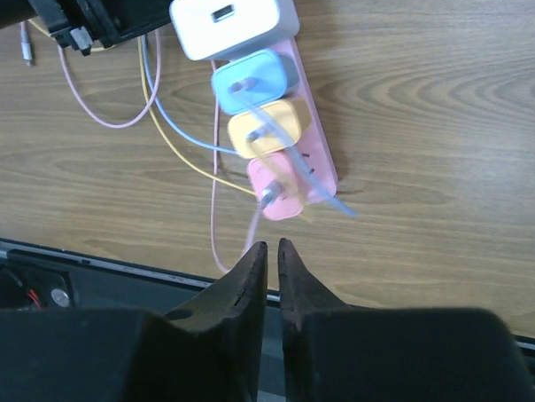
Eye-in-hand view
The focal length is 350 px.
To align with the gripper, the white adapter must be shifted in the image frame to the right.
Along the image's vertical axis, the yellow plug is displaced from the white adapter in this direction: down.
